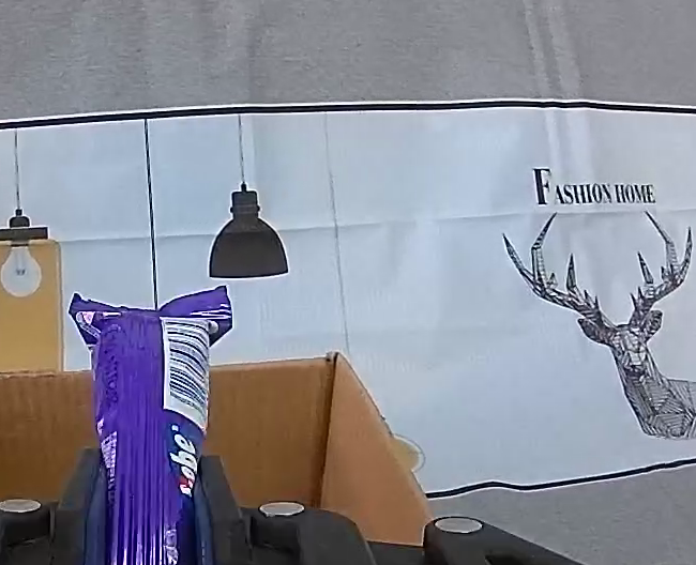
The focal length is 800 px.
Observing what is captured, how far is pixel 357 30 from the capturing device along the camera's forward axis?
1.968 ft

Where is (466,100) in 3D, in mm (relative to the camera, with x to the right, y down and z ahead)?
(98, -143, 623)

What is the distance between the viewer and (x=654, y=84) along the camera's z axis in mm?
672

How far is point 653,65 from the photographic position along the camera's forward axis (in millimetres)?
672

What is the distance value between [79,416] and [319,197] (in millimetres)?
295

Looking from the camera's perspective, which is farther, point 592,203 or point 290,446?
point 592,203

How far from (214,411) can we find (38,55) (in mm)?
331

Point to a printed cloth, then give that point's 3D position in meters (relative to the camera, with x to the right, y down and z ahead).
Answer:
[268, 188], at (-0.058, -0.069, 0.585)

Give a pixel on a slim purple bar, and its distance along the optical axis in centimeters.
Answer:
(150, 456), 12.9 centimeters

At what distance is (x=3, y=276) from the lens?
53.8 cm

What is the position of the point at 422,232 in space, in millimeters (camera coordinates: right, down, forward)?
(57, -37, 606)

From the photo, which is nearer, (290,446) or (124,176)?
(290,446)

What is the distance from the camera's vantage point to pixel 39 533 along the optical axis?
3.69 inches

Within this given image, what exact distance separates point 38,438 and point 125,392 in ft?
0.77

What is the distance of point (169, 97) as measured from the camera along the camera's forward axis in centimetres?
56.6

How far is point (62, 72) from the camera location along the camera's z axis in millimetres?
544

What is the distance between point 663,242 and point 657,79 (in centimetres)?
14.7

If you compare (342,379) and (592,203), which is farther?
(592,203)

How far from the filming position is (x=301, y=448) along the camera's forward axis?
0.38 m
